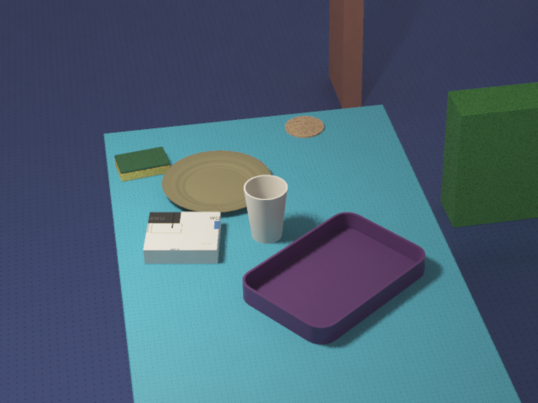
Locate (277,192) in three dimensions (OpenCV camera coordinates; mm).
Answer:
(17, -17, 2490)

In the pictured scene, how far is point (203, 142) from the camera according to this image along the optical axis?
2.796 metres

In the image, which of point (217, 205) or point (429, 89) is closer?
point (217, 205)

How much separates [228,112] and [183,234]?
78.97 inches

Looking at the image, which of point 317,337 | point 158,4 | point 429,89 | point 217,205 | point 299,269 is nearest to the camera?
point 317,337

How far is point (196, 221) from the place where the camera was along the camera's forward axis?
2.500m

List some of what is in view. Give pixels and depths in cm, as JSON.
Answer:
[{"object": "coaster", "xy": [304, 127], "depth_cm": 283.0}, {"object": "cup", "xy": [266, 206], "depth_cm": 242.8}]

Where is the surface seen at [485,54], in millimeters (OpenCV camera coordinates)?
(800, -542, 4732)

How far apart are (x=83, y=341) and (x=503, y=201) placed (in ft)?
4.303

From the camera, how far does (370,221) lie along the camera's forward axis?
247.8cm

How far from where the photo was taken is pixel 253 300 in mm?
2323

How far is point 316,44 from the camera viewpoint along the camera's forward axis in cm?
482.4

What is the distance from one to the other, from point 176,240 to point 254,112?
202.2cm

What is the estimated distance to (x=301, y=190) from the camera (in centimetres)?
263.8

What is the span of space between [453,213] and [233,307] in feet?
5.341

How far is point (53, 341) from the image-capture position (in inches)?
137.02

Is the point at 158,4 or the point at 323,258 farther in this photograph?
the point at 158,4

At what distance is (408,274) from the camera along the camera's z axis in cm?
235.7
